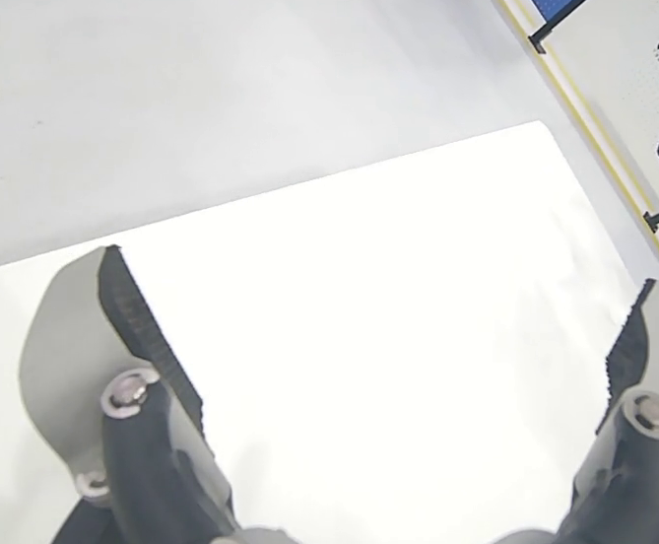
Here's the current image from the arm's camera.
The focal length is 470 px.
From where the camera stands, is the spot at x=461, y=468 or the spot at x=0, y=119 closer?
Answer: The spot at x=461, y=468.
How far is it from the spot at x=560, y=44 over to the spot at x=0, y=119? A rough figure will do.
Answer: 122 inches.
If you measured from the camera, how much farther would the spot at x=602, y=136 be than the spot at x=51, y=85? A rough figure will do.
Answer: 72 inches.
